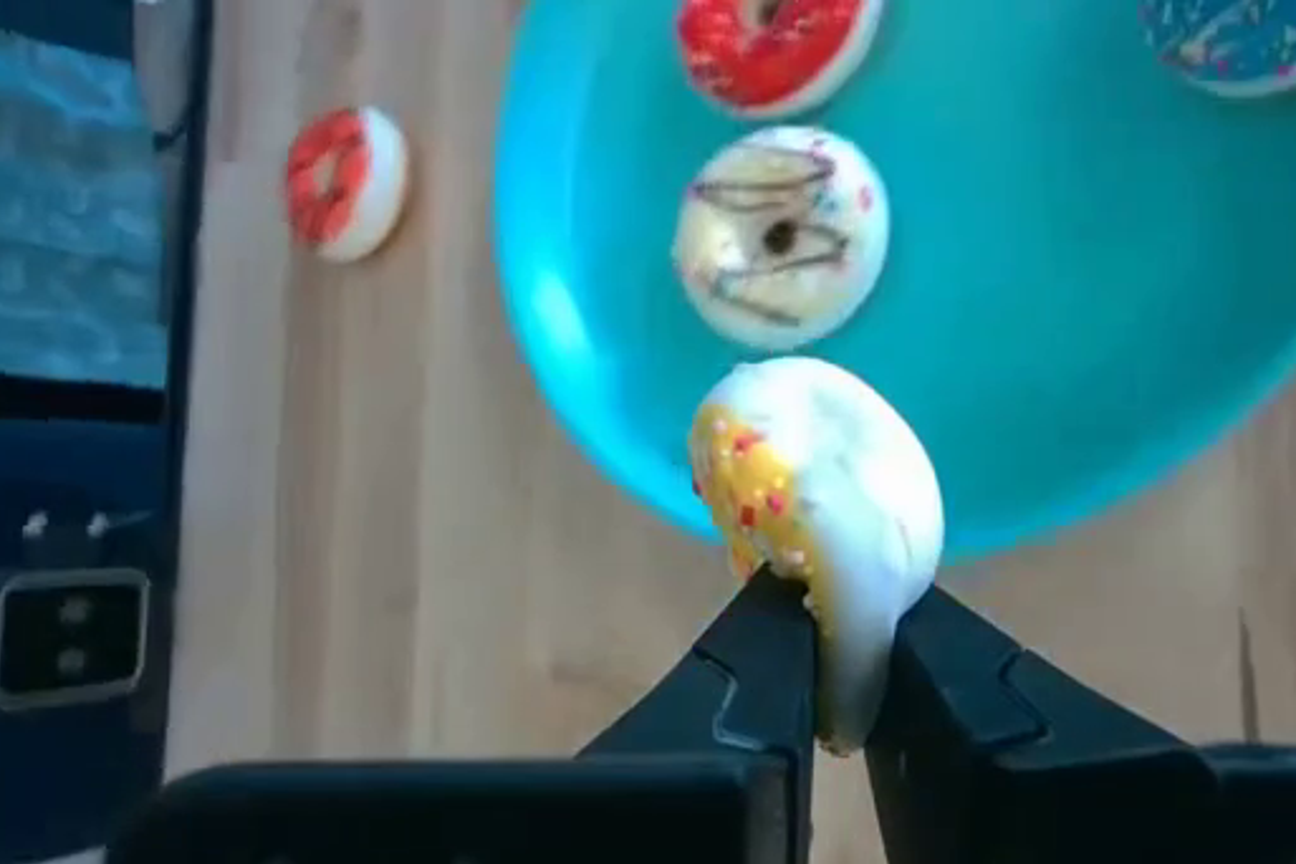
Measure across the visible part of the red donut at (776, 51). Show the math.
True size ~ 4.0 cm
Opposite edges: (685, 59), (860, 59)
Size in the image = 860 - 685 = 175 px
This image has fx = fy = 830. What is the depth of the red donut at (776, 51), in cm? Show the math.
Distance = focal length * true size / size in the image = 830 * 4.0 / 175 = 19.0 cm
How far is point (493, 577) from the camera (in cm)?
23.5
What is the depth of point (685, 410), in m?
0.193
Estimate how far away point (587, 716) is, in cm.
21.5
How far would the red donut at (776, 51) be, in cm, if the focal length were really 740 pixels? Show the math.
Distance = focal length * true size / size in the image = 740 * 4.0 / 175 = 16.9 cm
